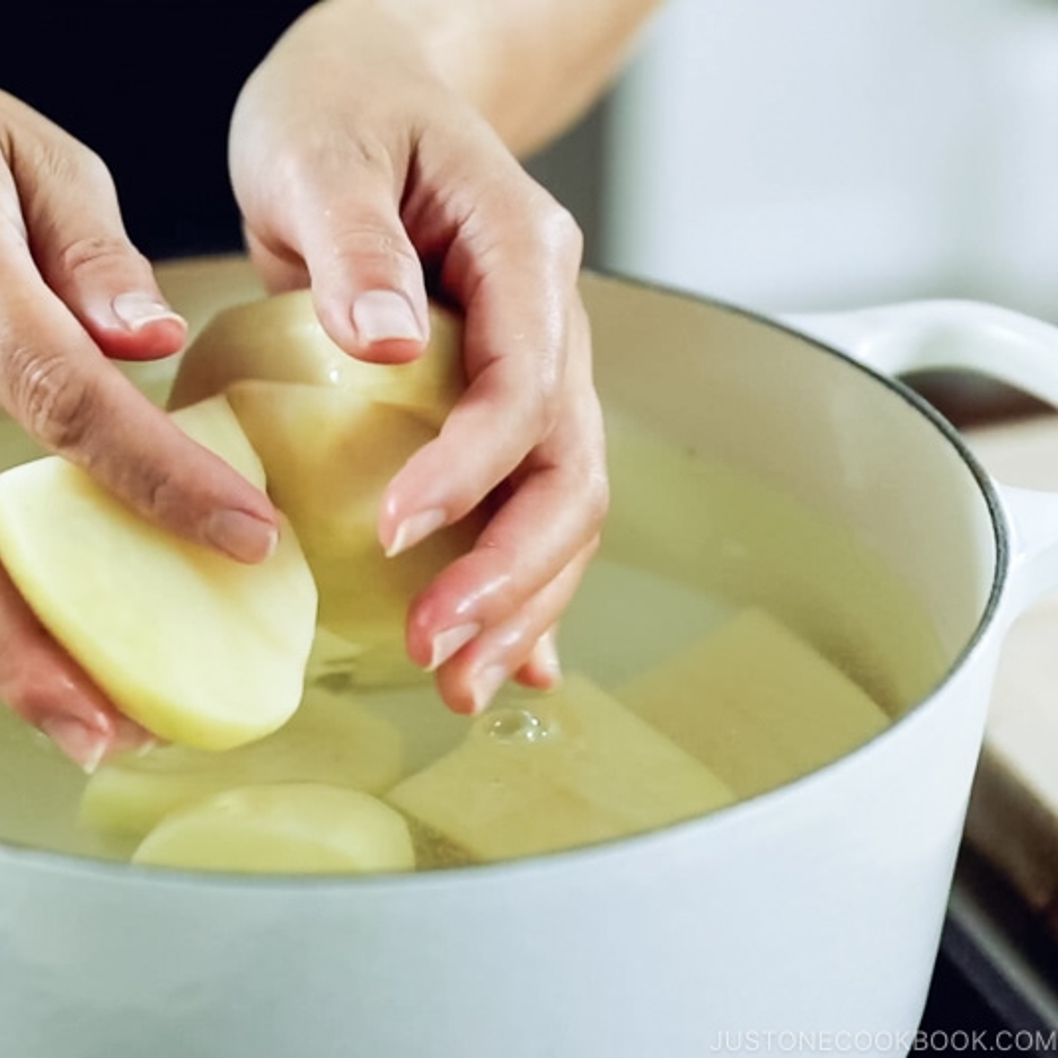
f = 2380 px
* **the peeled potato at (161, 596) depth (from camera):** 19.8 inches.
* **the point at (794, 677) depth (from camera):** 23.9 inches.
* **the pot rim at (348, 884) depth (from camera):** 16.6 inches.
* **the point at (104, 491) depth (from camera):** 20.1 inches.
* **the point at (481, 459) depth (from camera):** 21.0 inches.
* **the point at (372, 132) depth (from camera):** 24.1 inches.
